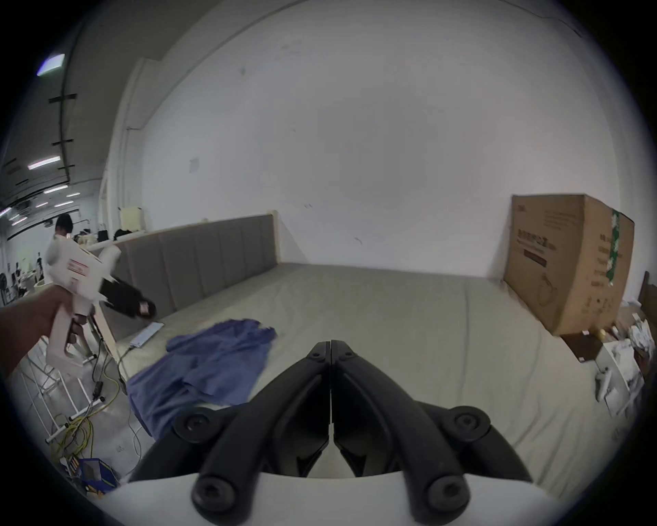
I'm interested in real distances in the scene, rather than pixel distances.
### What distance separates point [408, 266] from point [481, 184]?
around 0.640 meters

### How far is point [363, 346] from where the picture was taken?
around 0.490 meters

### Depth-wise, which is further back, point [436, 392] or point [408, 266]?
point [408, 266]

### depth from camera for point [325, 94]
around 0.943 meters

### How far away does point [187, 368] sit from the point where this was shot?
around 0.354 meters

